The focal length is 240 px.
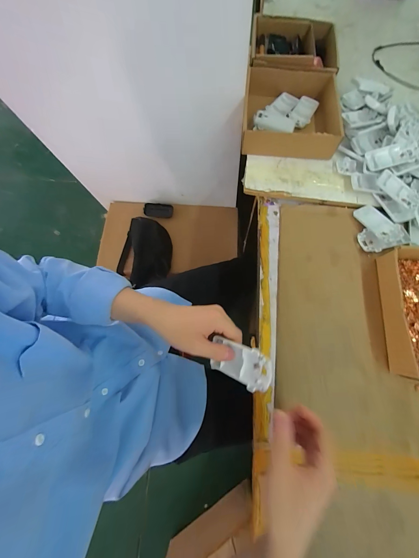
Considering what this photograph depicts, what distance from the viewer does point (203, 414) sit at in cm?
57.8

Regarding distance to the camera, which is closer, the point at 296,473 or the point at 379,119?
the point at 296,473

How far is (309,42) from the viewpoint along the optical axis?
1.746 feet

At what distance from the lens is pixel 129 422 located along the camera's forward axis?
44.1 centimetres

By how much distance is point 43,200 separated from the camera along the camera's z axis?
1306mm

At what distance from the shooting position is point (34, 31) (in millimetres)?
378

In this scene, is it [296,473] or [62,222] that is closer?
[296,473]

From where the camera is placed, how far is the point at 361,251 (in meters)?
0.454

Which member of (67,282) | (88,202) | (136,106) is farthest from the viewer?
(88,202)

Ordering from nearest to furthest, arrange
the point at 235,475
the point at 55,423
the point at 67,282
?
the point at 55,423 → the point at 67,282 → the point at 235,475

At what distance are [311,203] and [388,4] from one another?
762 mm

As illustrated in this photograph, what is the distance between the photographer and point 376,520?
0.368 m

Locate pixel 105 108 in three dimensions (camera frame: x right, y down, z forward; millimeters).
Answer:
(-242, -409, 543)

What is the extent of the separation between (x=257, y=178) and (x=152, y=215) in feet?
1.784

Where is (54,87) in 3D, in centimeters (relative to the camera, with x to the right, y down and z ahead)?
(-33.0, -41.6, 49.9)

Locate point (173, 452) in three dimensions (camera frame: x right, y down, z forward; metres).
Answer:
(-0.065, 0.330, 0.537)

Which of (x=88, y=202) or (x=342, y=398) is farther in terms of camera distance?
(x=88, y=202)

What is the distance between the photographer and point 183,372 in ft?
2.070

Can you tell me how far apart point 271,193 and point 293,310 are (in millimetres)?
247

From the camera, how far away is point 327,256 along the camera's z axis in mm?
464

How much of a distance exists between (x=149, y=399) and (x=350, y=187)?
56.8 centimetres

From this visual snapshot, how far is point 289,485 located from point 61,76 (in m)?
0.763

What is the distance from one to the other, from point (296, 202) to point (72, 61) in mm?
517
